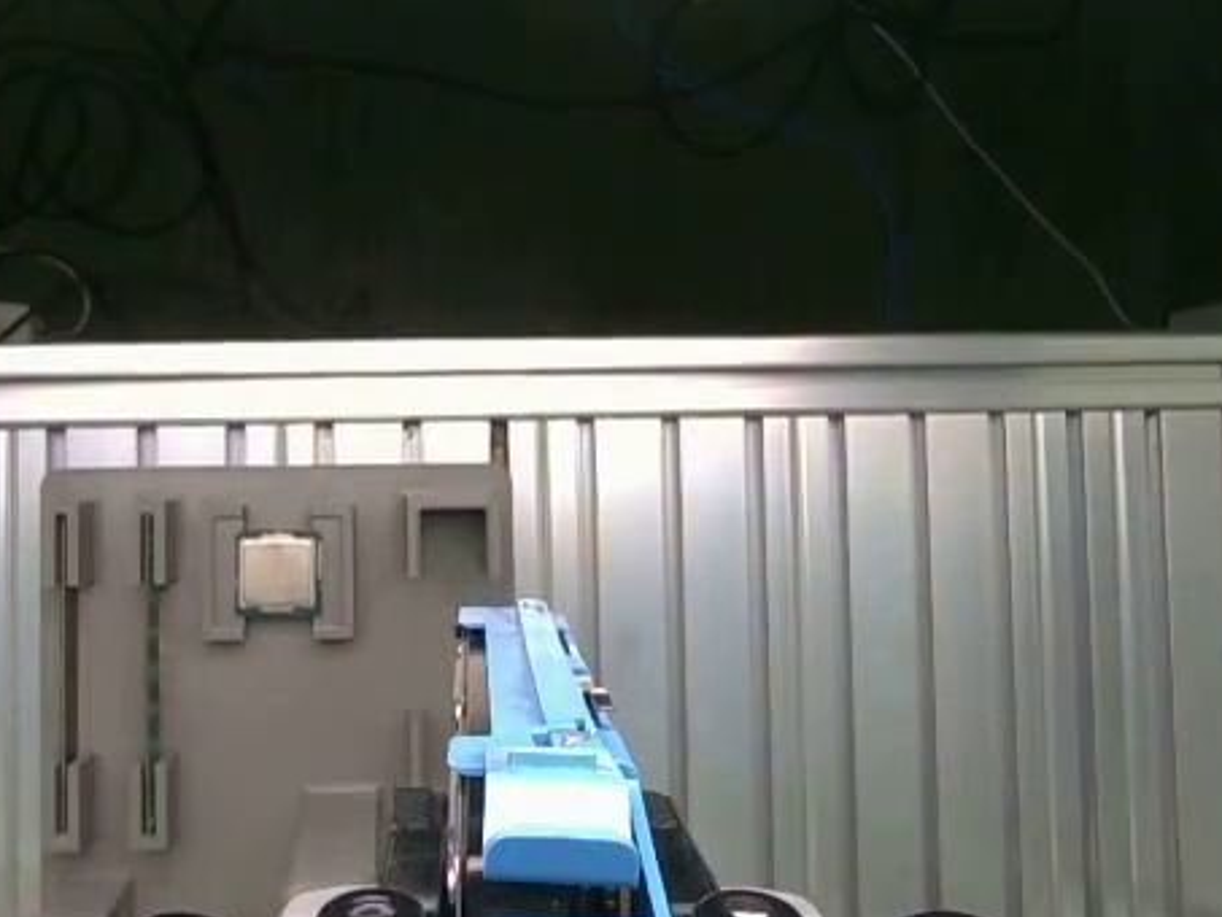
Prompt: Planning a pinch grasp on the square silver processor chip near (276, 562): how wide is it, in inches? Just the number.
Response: 1.3

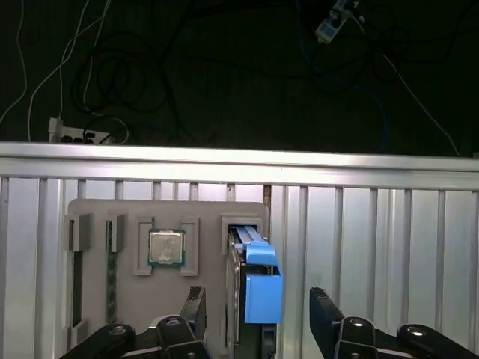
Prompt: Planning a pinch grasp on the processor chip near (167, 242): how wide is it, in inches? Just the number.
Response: 1.4

